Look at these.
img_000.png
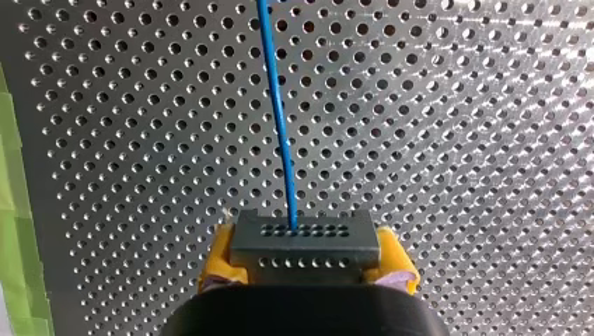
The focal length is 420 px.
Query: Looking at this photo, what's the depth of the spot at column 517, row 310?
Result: 43.5 centimeters
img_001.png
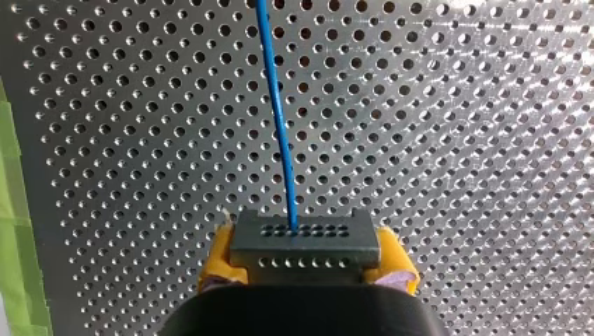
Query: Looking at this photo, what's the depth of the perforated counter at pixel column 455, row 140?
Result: 35.4 centimeters
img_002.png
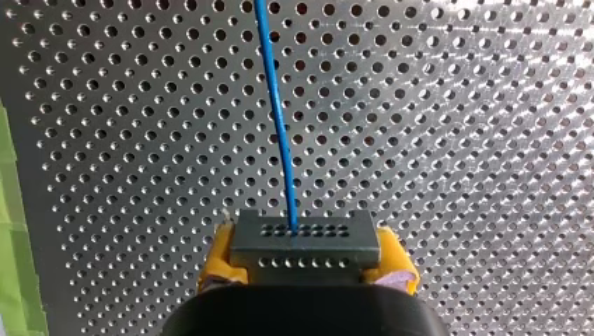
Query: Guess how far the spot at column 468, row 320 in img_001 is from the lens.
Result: 43.8 centimeters
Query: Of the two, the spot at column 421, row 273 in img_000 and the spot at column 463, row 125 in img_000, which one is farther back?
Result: The spot at column 421, row 273 in img_000
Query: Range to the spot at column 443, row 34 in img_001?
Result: 31.8 centimeters
